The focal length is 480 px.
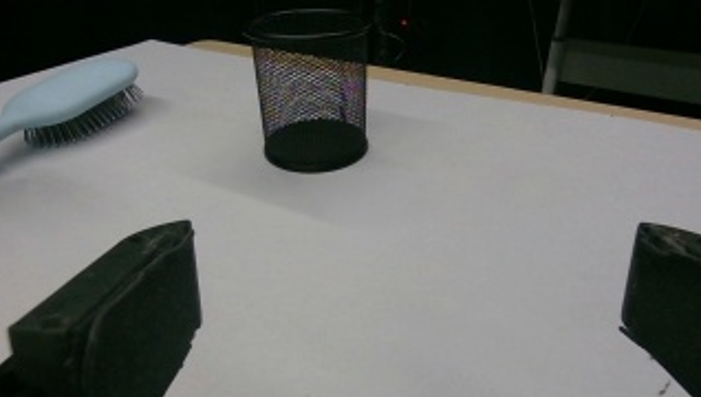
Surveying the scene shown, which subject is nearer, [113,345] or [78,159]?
[113,345]

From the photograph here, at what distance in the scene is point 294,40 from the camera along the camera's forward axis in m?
0.30

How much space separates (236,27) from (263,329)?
62.07 inches

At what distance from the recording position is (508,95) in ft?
1.73

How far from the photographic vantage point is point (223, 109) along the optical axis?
18.30 inches

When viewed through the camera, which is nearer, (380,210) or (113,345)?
(113,345)

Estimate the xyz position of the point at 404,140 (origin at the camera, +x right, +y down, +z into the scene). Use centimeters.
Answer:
(4.5, -4.8, 39.8)

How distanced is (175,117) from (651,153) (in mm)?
407

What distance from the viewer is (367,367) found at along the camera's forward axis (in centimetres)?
20.7

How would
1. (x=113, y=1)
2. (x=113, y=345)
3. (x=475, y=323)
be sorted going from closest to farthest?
(x=113, y=345) → (x=475, y=323) → (x=113, y=1)

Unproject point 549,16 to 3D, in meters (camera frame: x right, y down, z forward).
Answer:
(0.727, -0.661, 1.728)

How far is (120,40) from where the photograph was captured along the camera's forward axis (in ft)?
4.60

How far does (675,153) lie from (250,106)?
0.37m

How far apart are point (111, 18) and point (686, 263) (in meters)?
1.55

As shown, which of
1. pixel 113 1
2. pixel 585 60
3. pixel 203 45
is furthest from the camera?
pixel 585 60

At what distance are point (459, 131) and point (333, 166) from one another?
0.12m

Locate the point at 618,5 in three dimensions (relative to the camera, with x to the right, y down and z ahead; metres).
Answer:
(1.039, -0.748, 1.829)

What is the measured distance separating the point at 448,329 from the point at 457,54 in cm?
191.2

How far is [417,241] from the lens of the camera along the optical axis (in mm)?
281

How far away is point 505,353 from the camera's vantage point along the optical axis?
0.690ft

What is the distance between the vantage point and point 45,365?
5.8 cm

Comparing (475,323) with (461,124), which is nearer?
(475,323)

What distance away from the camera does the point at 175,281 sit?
81 millimetres
